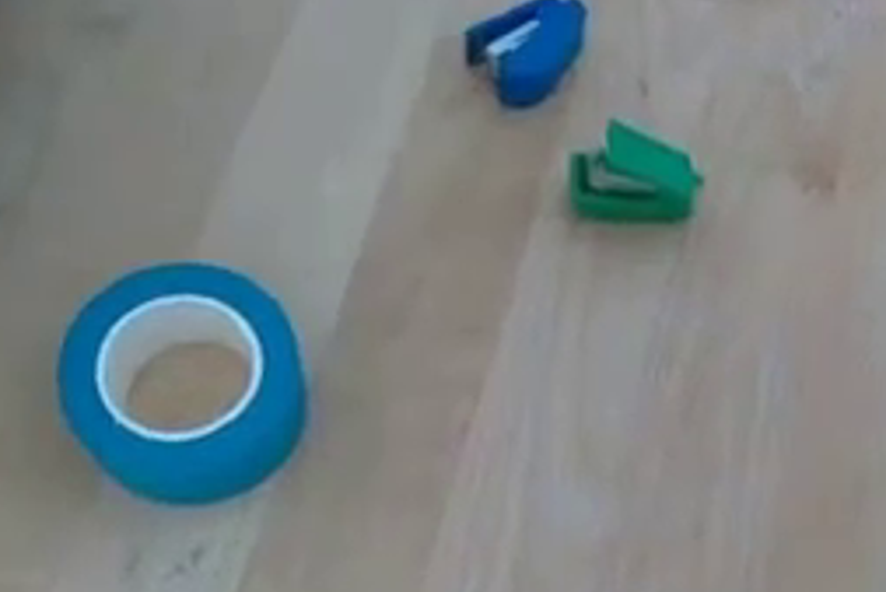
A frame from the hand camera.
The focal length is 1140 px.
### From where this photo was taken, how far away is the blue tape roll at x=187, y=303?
About 306 millimetres

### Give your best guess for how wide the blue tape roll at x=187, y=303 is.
About 62 millimetres

